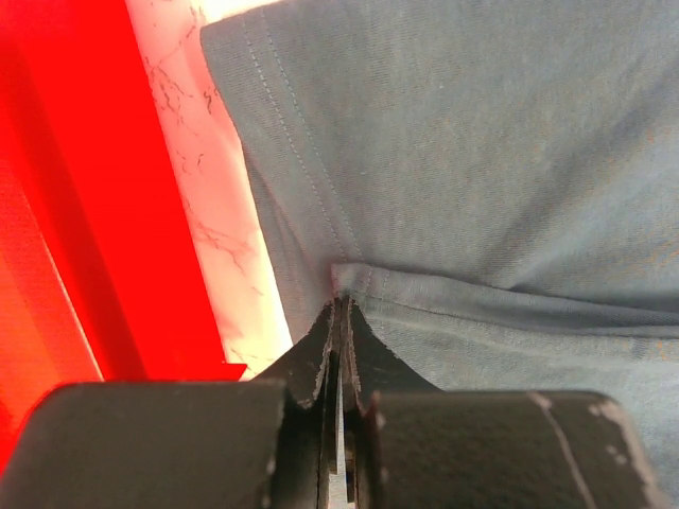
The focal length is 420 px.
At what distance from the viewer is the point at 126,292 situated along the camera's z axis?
0.106 meters

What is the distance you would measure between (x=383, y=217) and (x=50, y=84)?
97mm

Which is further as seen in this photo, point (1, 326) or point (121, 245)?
point (1, 326)

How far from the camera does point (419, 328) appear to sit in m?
0.154

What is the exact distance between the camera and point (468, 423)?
1.26 inches

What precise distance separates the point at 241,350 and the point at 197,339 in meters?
0.034

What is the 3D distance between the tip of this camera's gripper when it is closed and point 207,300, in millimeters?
60

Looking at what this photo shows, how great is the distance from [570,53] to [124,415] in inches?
5.37

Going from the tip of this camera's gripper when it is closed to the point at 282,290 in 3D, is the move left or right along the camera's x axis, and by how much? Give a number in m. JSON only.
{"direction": "left", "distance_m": 0.023}

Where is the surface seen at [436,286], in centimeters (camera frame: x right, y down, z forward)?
(3.2, 1.1, 14.8)

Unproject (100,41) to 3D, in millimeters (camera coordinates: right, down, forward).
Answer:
(-70, -61, 116)

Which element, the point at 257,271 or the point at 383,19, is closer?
the point at 383,19

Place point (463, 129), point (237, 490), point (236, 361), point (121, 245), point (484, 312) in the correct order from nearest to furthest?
1. point (237, 490)
2. point (121, 245)
3. point (463, 129)
4. point (484, 312)
5. point (236, 361)

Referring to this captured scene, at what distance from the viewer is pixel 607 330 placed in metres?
0.145

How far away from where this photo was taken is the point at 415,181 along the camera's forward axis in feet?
0.447

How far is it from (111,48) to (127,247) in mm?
62

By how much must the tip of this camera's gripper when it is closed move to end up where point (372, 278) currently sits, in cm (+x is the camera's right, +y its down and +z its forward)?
(1.2, -1.1, 0.1)

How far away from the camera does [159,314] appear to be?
0.124 meters

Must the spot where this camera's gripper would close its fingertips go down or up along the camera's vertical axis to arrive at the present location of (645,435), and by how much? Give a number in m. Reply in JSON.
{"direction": "down", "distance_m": 0.050}

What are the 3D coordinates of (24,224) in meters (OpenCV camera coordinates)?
(-0.063, -0.006, 0.081)

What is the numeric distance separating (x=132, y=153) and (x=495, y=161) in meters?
0.112

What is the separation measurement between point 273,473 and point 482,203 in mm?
120

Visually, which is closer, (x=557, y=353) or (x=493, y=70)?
(x=493, y=70)

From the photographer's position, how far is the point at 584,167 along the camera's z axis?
12.7 cm

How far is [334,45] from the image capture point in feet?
0.406

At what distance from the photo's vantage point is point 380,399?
0.114 ft

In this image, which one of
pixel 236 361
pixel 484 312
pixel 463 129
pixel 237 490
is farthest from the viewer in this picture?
pixel 236 361
